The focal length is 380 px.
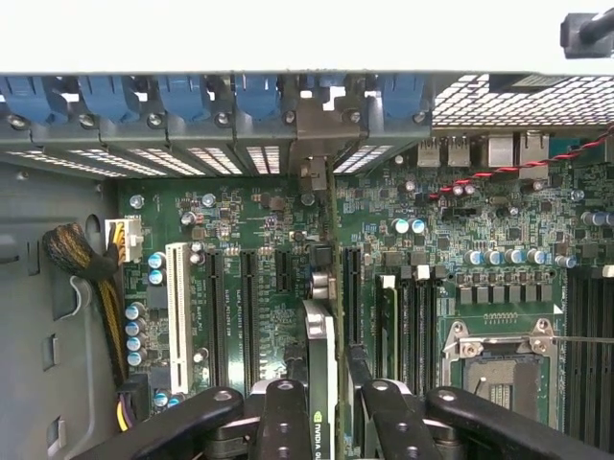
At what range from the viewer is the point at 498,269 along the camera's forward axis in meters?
0.234

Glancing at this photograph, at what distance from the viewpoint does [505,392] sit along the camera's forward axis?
0.776 ft

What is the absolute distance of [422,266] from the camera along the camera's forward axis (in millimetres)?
213

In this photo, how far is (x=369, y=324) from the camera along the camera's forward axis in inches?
9.08

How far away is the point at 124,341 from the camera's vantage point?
218 mm

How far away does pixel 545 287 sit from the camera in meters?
0.230

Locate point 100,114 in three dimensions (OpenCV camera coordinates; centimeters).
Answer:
(-5.7, -3.3, 10.4)

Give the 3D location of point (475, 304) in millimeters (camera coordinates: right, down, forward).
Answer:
(105, 43, 234)

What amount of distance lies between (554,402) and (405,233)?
0.148m

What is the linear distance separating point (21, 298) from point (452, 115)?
0.198 metres

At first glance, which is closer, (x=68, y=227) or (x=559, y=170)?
(x=68, y=227)

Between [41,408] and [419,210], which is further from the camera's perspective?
[419,210]

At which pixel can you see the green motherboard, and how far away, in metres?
(241,224), 0.224 metres

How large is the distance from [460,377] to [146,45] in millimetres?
242

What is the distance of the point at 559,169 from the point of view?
234 millimetres

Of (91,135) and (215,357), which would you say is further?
(215,357)

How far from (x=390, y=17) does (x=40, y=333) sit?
0.176 metres

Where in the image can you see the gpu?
(324,351)

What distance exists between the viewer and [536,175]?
203 mm
